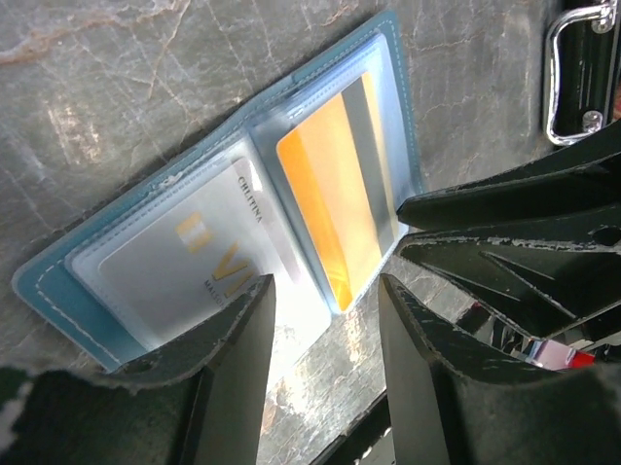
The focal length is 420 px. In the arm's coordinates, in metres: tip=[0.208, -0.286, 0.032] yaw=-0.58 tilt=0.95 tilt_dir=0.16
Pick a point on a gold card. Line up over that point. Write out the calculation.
Gold card: pixel (326, 193)
Going straight down, the gripper lands at: (297, 273)
Gap right in the picture: about 0.013 m
Gap up in the picture: about 0.029 m
Picture right, in the arm's axes = (cos(yaw), sin(yaw)) = (cos(-0.58), sin(-0.58)) = (0.836, -0.548)
Picture up, in the arm's axes = (-sin(yaw), cos(yaw)) = (0.548, 0.836)
Move = gap right * picture right + gap up * picture up = 0.013 * (0.836, -0.548) + 0.029 * (0.548, 0.836) = (0.027, 0.017) m
New position = tip + move = (0.208, -0.286) + (0.027, 0.017) = (0.235, -0.269) m
Distance to move = sqrt(0.027^2 + 0.017^2) = 0.032 m
Lined up before moving (within 0.02 m)? 0.032 >= 0.02, so no
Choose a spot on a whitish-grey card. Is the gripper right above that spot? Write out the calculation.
Whitish-grey card: pixel (175, 261)
Going straight down, the gripper lands at: (297, 273)
Gap right in the picture: about -0.046 m
Gap up in the picture: about 0.018 m
Picture right, in the arm's axes = (cos(yaw), sin(yaw)) = (cos(-0.58), sin(-0.58)) = (0.836, -0.548)
Picture up, in the arm's axes = (-sin(yaw), cos(yaw)) = (0.548, 0.836)
Move = gap right * picture right + gap up * picture up = -0.046 * (0.836, -0.548) + 0.018 * (0.548, 0.836) = (-0.029, 0.040) m
New position = tip + move = (0.208, -0.286) + (-0.029, 0.040) = (0.179, -0.246) m
Distance to move = sqrt((-0.029)^2 + 0.040^2) = 0.049 m
Lined up (within 0.02 m)? 0.049 >= 0.02, so no
